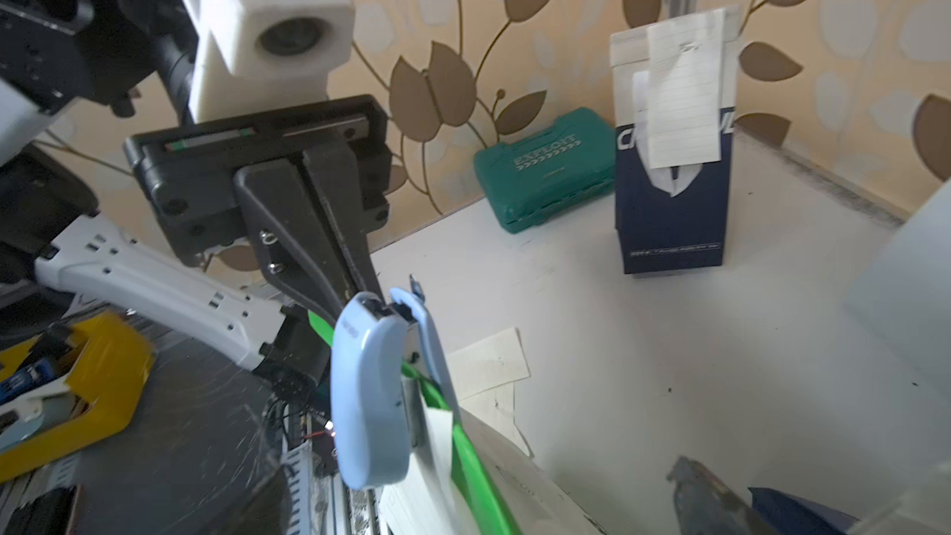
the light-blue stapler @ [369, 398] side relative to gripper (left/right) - left
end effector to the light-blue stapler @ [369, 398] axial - 2.8 centimeters
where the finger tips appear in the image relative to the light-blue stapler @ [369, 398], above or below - below
